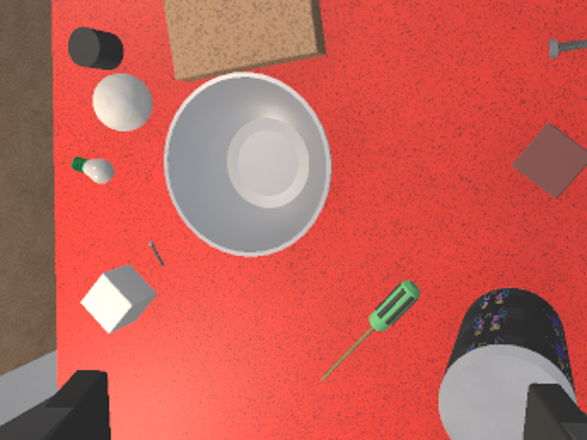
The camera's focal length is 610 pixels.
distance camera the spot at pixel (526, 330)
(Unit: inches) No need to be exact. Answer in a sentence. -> In camera coordinates, the spot at pixel (526, 330) has a depth of 12 in.
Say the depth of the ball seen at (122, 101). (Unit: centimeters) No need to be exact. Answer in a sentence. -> The z-distance from the camera to the ball seen at (122, 101) is 44 cm.
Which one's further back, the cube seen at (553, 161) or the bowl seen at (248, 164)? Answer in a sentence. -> Between the cube seen at (553, 161) and the bowl seen at (248, 164), the greater distance from the camera belongs to the bowl.
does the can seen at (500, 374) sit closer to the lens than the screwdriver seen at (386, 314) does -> yes
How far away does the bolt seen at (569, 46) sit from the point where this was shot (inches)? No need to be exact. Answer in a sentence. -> The bolt seen at (569, 46) lies at roughly 14 in from the camera.
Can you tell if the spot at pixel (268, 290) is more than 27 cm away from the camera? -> yes
